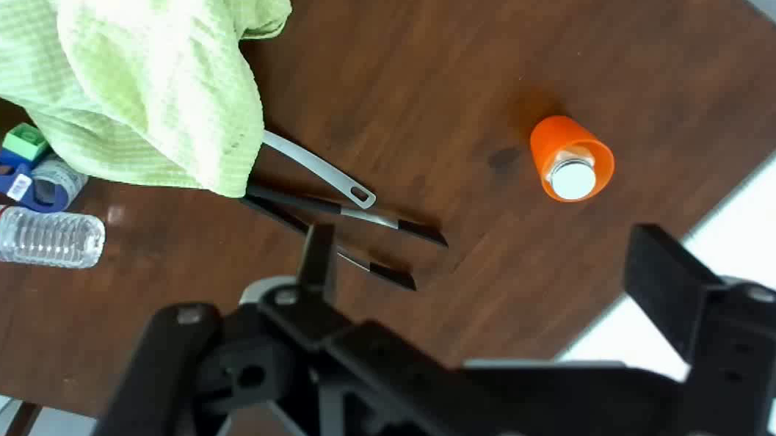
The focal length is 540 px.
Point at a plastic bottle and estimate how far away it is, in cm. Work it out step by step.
Position in the image: (26, 235)
Opposite edges: (4, 262), (9, 206)
Apparent span = sqrt((9 - 4)**2 + (262 - 206)**2) = 56 px
Real span ~ 6.2 cm
Depth = focal length * real span / apparent span = 540 * 6.2 / 56 = 59.8 cm
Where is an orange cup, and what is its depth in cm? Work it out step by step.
Position in the image: (555, 136)
Opposite edges: (536, 169), (605, 143)
Apparent span = sqrt((605 - 536)**2 + (169 - 143)**2) = 74 px
Real span ~ 7.5 cm
Depth = focal length * real span / apparent span = 540 * 7.5 / 74 = 54.7 cm
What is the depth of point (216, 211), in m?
0.685
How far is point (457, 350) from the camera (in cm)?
86.2
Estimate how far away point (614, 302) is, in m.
0.821
